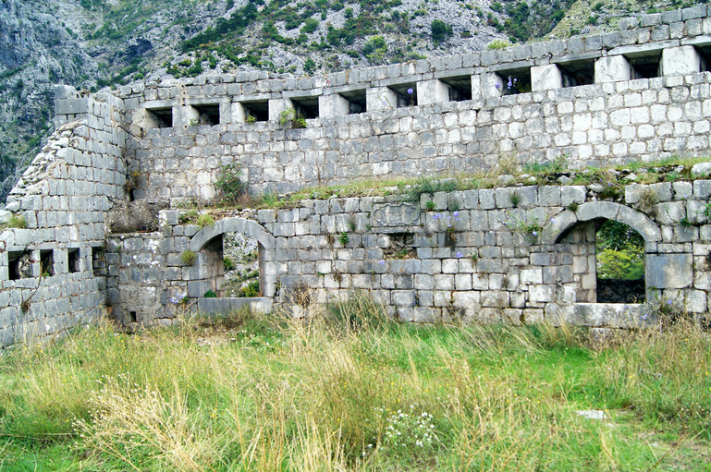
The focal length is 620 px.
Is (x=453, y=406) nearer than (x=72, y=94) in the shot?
Yes

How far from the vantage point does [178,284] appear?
42.1ft

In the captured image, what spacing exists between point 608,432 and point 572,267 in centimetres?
514

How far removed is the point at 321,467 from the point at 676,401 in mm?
3571

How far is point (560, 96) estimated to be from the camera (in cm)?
1210

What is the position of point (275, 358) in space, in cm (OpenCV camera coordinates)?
(-100, 153, 782)

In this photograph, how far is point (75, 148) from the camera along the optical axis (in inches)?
507

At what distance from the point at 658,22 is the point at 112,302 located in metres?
12.4

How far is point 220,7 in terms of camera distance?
43264 mm

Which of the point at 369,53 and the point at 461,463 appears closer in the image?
the point at 461,463

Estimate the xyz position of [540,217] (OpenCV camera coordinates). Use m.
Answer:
(3.02, -0.30, 9.98)

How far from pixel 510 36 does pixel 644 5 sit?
26.2ft

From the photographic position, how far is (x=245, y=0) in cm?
4340

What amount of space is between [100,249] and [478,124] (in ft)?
27.9

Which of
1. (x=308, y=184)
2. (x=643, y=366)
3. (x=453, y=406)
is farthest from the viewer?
(x=308, y=184)

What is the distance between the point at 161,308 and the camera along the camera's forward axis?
42.3 feet

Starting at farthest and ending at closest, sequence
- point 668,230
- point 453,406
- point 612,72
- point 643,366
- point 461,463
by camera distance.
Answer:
1. point 612,72
2. point 668,230
3. point 643,366
4. point 453,406
5. point 461,463

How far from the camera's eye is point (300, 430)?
5.07 m

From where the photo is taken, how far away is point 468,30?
36.2 m

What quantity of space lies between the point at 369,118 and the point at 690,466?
396 inches

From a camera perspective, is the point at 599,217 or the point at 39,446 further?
the point at 599,217

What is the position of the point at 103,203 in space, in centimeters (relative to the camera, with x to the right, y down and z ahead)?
(-554, -72, 1377)

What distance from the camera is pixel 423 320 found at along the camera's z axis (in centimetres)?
1089
